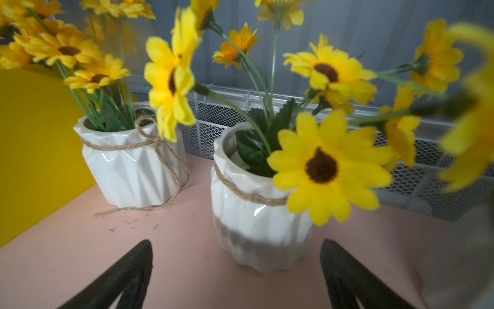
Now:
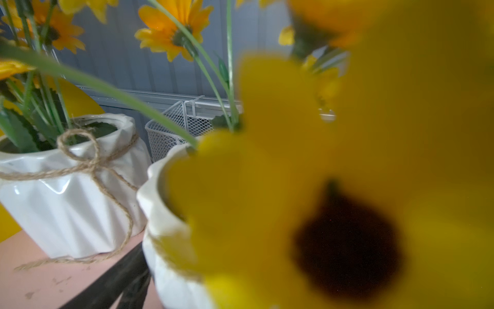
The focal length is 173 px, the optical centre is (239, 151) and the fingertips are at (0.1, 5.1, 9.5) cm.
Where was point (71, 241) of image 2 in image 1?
[137, 195]
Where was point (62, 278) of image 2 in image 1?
[130, 220]
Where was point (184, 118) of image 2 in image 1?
[196, 104]
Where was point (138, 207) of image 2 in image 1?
[180, 173]
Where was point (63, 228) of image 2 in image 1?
[133, 186]
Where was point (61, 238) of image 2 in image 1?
[131, 192]
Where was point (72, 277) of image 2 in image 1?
[137, 220]
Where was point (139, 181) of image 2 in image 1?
[180, 154]
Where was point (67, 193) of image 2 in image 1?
[139, 161]
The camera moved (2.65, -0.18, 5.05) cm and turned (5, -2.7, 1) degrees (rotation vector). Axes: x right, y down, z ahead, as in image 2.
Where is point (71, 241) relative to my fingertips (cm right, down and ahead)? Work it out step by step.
Match in image 1: (137, 195)
Lens distortion: small
With the camera's turn undone = (137, 195) rotated by (-5, 2.7, -1) degrees = (146, 212)
Disparity in x = 146 - 71 = 75 px
Pixels from centre = 146 - 239 = -93 px
Depth = (focal length * move right - pixels from centre * move ahead) / disparity = (173 * 2.65 - (-93) * 5.05) / 75 = (458.45 - (-469.65)) / 75 = 928.1 / 75 = 12.4 cm
Right of the camera: about -12.0 cm
Down from the camera: about 6.0 cm
From the fingertips = (right, down, depth) - fingertips = (-12.0, 6.0, 12.4) - (0.1, 5.1, 9.5) = (-12.1, 0.9, 2.9) cm
If I closed now, would that point be between the fingertips? no
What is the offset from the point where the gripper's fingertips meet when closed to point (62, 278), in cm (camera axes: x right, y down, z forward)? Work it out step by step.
Match in image 1: (130, 220)
Lens distortion: small
With the camera's turn undone = (130, 220) rotated by (-5, 2.7, -1) degrees = (138, 238)
Disparity in x = 138 - 62 = 76 px
Pixels from centre = 138 - 239 = -101 px
Depth = (focal length * move right - pixels from centre * move ahead) / disparity = (173 * 2.65 - (-101) * 5.05) / 76 = (458.45 - (-510.05)) / 76 = 968.5 / 76 = 12.7 cm
Right of the camera: about -13.0 cm
Down from the camera: about 8.7 cm
From the fingertips = (right, down, depth) - fingertips = (-13.0, 8.7, 12.7) - (0.1, 5.1, 9.5) = (-13.1, 3.6, 3.2) cm
If I closed now, would that point be between the fingertips? no
